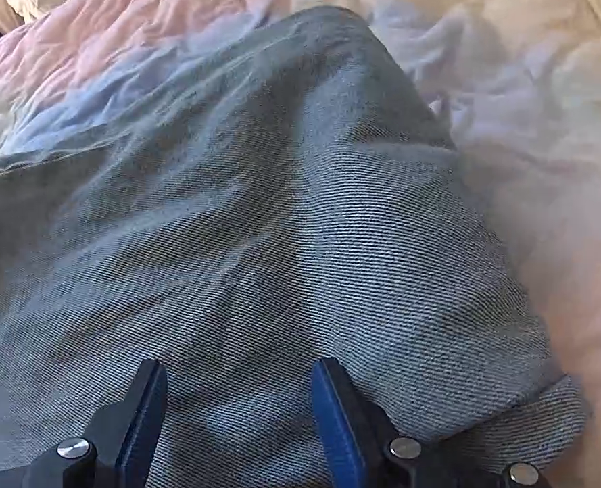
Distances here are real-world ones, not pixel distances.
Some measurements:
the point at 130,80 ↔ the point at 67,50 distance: 18 cm
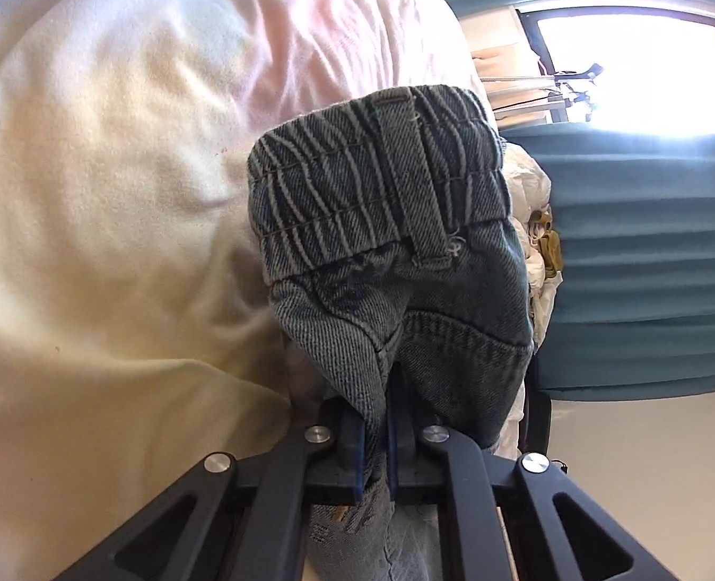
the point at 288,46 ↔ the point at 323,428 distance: 16 cm
